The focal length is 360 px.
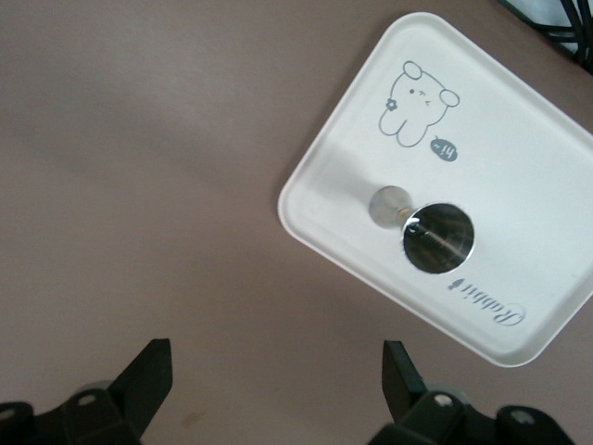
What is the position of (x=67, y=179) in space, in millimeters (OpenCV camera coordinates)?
(-212, -43, 325)

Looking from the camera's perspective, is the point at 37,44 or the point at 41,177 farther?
the point at 41,177

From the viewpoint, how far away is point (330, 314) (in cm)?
36.1

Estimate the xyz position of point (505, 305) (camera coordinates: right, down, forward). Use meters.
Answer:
(0.209, 0.080, 0.361)

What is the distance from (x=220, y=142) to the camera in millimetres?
321

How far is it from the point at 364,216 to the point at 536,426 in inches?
9.99

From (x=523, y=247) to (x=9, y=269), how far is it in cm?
49.8

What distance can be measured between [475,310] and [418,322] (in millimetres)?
59

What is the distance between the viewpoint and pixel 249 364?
0.37 metres

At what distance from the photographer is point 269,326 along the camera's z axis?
1.188ft

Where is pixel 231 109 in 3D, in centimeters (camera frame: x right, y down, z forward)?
(-6.0, -10.3, 31.5)

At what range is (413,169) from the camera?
0.33m

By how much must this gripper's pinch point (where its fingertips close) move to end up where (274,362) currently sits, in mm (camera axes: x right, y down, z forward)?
(-15, 79, 207)

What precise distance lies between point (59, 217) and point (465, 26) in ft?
1.32

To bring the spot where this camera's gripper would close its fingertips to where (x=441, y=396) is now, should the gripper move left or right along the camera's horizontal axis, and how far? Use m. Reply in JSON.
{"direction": "right", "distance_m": 0.053}

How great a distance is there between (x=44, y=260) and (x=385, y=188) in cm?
33.1

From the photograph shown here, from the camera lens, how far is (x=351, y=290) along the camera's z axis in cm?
35.5

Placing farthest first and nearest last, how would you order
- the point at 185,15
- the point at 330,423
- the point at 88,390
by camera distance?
the point at 330,423, the point at 185,15, the point at 88,390

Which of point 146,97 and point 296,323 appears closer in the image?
point 146,97

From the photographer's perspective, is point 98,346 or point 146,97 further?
point 98,346

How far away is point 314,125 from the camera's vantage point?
0.32m

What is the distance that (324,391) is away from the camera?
38.0 centimetres

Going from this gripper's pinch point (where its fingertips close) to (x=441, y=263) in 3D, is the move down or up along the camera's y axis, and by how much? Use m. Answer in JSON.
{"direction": "up", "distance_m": 0.038}

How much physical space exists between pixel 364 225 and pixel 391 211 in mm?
28

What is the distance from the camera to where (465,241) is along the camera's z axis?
0.23 m

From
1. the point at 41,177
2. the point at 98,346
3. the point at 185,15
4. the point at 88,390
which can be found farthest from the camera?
the point at 98,346

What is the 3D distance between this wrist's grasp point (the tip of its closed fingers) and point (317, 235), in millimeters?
186
